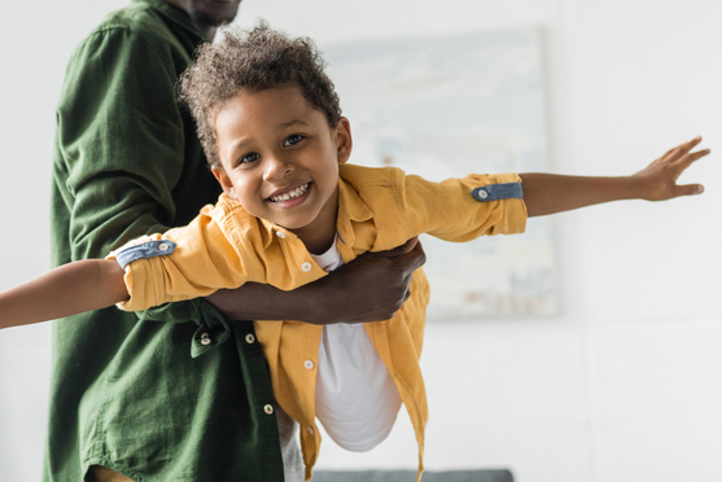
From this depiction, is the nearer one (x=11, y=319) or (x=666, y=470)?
(x=11, y=319)

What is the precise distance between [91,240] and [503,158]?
1760 millimetres

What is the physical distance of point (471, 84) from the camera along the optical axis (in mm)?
2780

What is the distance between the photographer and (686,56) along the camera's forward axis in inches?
108

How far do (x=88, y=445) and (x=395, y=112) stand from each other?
1786mm

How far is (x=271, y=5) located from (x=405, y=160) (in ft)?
2.01

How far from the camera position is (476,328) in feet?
8.99

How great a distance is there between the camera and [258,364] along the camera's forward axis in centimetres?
120

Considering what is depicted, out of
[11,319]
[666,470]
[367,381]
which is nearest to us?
[11,319]

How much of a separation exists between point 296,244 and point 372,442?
0.96ft

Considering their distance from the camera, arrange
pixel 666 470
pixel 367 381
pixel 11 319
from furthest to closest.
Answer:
pixel 666 470
pixel 367 381
pixel 11 319

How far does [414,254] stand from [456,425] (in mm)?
1591

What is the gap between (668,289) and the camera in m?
2.69

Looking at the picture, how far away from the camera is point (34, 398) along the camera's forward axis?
289 cm

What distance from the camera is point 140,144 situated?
118 cm

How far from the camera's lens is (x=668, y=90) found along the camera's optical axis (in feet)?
9.02

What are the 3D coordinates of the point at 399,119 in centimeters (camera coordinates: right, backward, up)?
(11, -280, 34)

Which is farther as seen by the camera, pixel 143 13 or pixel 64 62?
pixel 64 62

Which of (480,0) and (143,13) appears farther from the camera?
(480,0)

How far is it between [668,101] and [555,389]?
0.82 metres

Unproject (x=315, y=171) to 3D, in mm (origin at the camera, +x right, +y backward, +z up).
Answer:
(-53, -1166, 80)

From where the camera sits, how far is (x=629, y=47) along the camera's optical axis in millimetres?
2768

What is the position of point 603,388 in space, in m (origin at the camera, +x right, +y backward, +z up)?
(0.62, -2.69, -0.37)
